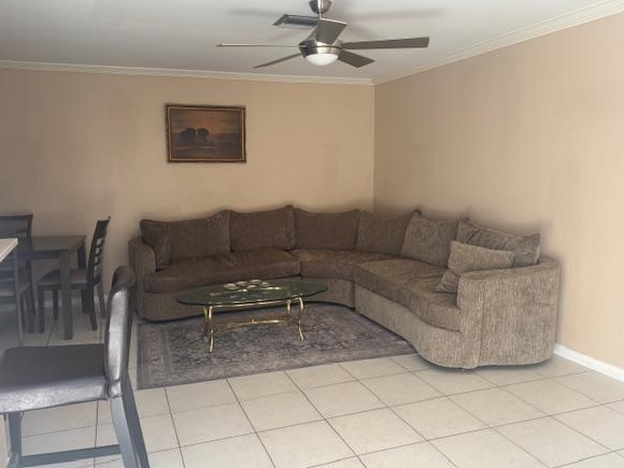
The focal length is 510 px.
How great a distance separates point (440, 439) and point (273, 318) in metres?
1.90

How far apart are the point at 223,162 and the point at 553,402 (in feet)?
12.7

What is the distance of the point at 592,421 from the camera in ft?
9.26

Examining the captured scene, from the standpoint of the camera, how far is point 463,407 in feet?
9.76

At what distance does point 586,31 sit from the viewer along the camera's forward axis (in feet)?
11.3

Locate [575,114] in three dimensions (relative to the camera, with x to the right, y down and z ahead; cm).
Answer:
(181, -82, 355)

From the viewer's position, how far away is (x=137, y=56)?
4.48 m

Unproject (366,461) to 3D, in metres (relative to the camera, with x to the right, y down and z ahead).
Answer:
(0.26, 1.08, 2.45)

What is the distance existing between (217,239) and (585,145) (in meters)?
3.38

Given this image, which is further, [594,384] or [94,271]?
[94,271]

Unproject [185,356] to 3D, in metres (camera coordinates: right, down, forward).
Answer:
(-0.93, 0.90, 3.72)

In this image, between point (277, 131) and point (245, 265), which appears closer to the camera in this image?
point (245, 265)

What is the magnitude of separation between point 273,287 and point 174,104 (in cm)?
239

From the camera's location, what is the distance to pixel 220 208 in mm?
5596

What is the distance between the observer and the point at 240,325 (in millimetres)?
3960

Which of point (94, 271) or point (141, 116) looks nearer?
point (94, 271)

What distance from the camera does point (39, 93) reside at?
4.79 meters

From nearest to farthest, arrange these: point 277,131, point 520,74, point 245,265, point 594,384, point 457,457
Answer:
1. point 457,457
2. point 594,384
3. point 520,74
4. point 245,265
5. point 277,131

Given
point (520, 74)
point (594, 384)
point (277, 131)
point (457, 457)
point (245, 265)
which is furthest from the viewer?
point (277, 131)

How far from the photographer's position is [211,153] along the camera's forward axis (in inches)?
215

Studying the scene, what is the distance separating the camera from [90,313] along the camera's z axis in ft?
14.4

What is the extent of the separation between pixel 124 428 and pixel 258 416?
3.80ft

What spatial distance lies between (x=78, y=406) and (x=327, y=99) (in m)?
4.21
